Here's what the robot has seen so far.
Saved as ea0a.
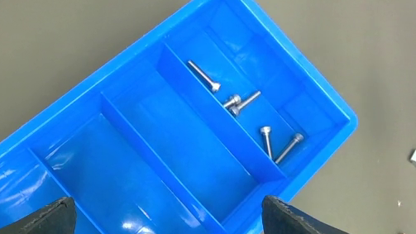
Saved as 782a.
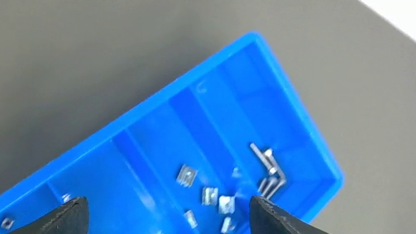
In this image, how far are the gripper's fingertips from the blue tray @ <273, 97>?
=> 258 millimeters.
